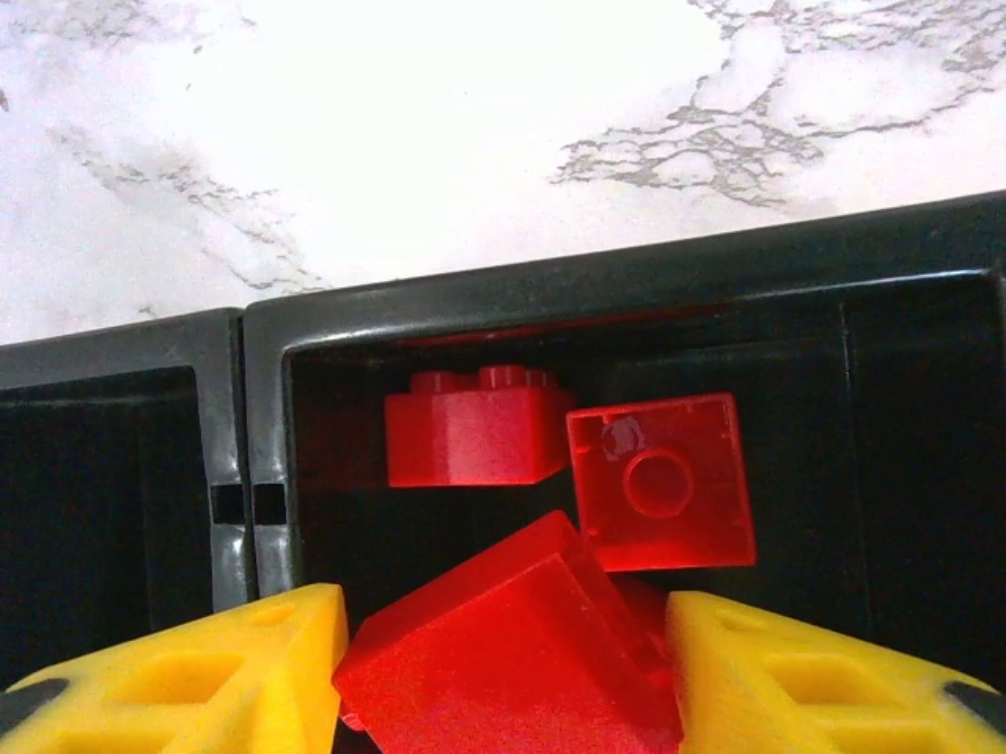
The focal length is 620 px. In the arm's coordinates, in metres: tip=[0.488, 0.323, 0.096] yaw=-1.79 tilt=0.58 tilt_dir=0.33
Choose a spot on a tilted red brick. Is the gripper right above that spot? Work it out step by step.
Tilted red brick: pixel (519, 644)
Where the gripper would land: (506, 620)
Offset right in the image ≈ 0.005 m
Offset up in the image ≈ 0.000 m
Image right, in the arm's axes = (cos(yaw), sin(yaw)) = (cos(-1.79), sin(-1.79)) = (-0.217, -0.976)
Image up, in the arm's axes = (-sin(yaw), cos(yaw)) = (0.976, -0.217)
Move = offset right * image right + offset up * image up = 0.005 * (-0.217, -0.976) + 0.000 * (0.976, -0.217) = (-0.001, -0.005) m
Goal = tip + move = (0.488, 0.323) + (-0.001, -0.005) = (0.487, 0.318) m
Length of the move = sqrt((-0.001)^2 + (-0.005)^2) = 0.005 m
Lined up (within 0.02 m)? 0.005 < 0.02, so yes
